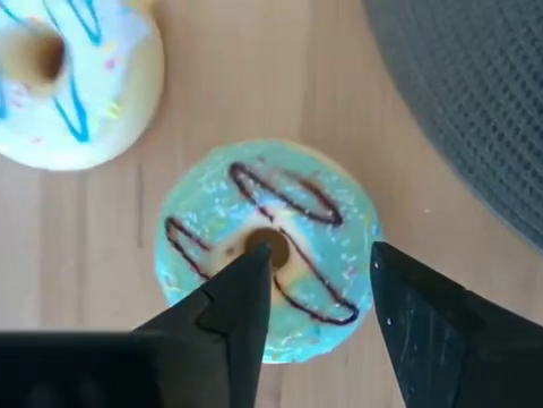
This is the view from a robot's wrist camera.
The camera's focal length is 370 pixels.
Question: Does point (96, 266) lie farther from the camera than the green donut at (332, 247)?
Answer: yep

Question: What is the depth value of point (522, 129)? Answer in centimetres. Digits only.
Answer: 11.9

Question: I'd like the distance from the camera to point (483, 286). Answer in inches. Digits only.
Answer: 5.2

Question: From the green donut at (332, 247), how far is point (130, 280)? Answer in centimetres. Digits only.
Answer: 9.6

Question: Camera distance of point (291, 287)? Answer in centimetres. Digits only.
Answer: 11.6

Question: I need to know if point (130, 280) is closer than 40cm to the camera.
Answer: yep

